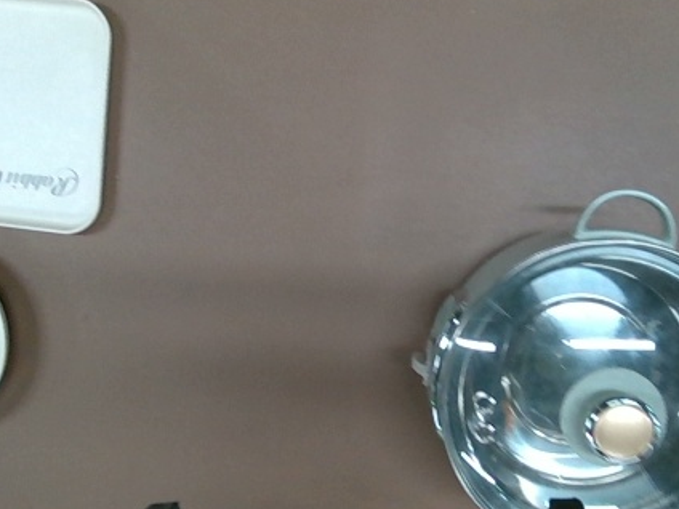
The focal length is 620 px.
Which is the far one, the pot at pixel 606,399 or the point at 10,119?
the point at 10,119

